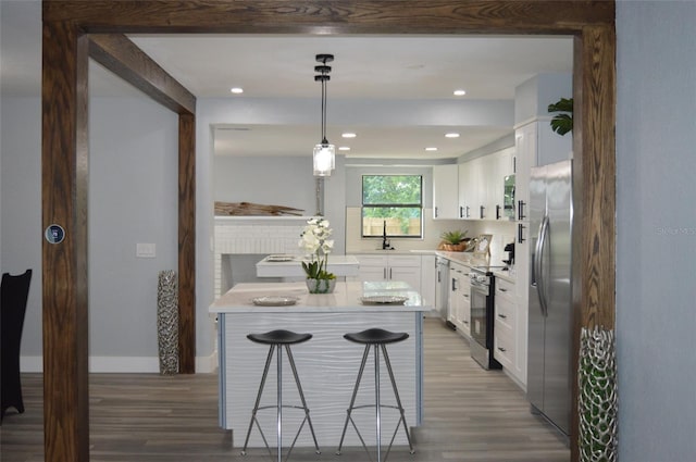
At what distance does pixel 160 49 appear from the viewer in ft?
14.2

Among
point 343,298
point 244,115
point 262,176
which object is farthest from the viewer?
point 262,176

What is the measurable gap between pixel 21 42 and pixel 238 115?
2215mm

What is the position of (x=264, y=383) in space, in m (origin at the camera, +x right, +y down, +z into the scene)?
(-0.50, 0.92, 4.04)

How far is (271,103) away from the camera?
19.9ft

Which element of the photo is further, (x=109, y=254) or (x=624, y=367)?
(x=109, y=254)

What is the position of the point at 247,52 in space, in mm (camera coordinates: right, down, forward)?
(-665, -1179, 4402)

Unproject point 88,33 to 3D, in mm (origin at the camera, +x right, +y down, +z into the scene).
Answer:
(-1268, -968, 3256)

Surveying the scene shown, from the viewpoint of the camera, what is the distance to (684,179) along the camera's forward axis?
2512 millimetres

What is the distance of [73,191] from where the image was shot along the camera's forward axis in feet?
10.3

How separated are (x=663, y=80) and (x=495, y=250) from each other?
5.72 metres

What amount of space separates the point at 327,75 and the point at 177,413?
2691mm

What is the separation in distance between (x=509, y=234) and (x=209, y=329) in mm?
3699

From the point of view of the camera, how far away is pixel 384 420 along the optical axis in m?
4.15

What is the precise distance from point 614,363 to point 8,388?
3924mm

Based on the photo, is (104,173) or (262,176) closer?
(104,173)

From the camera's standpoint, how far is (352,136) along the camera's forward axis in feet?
24.1

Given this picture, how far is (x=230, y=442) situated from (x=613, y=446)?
90.6 inches

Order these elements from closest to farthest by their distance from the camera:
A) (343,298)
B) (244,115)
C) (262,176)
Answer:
(343,298) < (244,115) < (262,176)

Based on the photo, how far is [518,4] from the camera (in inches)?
124

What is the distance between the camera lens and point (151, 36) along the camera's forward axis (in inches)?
158

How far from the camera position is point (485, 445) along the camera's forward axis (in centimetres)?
411
